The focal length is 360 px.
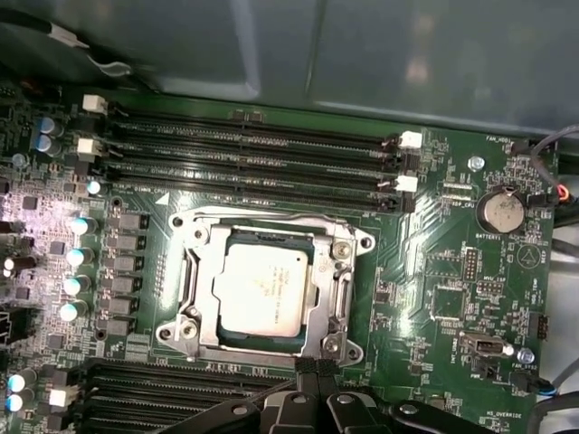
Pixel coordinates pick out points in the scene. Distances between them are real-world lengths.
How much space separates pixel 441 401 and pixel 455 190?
0.350 ft

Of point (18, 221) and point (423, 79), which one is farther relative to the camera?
point (18, 221)

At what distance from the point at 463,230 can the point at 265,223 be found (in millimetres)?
100

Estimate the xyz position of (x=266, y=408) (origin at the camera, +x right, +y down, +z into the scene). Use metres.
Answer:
(-0.007, 0.056, 0.108)

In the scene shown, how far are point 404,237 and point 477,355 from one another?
0.229 feet

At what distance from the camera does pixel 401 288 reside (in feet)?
0.590

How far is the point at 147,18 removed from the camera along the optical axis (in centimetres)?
12.2

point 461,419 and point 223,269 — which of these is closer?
point 461,419

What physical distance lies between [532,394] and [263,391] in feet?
0.448

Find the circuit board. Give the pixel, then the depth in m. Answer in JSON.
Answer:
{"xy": [435, 262], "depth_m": 0.181}

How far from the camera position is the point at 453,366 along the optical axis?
7.08 inches

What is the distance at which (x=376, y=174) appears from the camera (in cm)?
17.8

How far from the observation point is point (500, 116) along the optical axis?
165 mm

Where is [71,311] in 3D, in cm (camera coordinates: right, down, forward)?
(-10.2, 4.2, 16.8)

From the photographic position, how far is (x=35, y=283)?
176 millimetres

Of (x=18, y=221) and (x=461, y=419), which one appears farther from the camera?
(x=18, y=221)

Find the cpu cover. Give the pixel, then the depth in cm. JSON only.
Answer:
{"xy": [336, 282], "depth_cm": 17.3}

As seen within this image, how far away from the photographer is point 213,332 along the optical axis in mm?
170

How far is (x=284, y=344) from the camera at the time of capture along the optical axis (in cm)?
17.4
